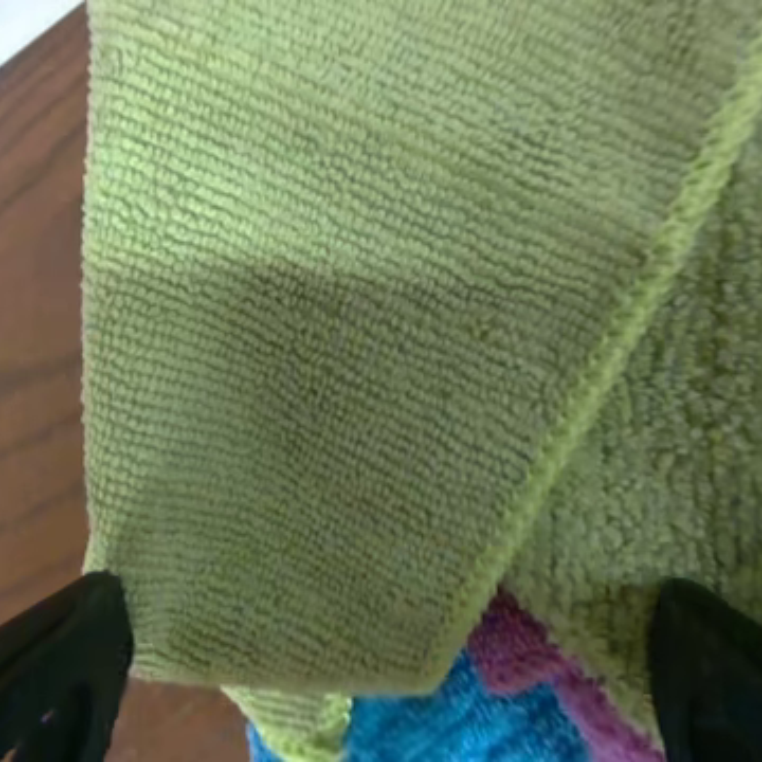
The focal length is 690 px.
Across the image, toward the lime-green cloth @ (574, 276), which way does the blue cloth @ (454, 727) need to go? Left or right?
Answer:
right
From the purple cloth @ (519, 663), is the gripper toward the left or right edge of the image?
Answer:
left
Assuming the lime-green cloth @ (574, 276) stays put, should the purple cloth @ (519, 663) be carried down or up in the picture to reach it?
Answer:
up
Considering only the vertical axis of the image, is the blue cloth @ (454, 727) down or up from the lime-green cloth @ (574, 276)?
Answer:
down
